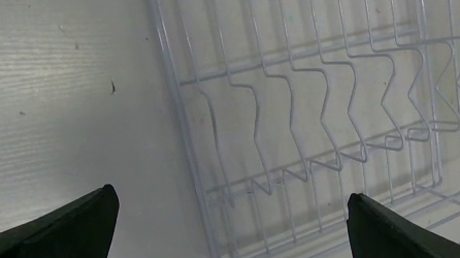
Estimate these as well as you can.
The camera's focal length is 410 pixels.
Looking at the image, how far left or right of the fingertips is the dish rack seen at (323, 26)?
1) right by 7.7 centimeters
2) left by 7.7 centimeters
1
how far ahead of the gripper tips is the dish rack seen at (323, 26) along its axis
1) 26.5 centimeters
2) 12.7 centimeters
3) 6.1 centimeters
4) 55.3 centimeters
1
